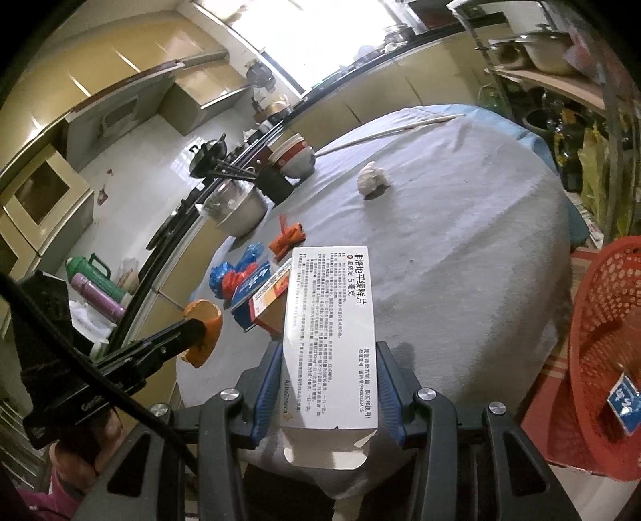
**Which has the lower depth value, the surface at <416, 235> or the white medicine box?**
the white medicine box

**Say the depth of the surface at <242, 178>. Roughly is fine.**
62 centimeters

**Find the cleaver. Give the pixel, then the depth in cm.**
I can't spot any cleaver.

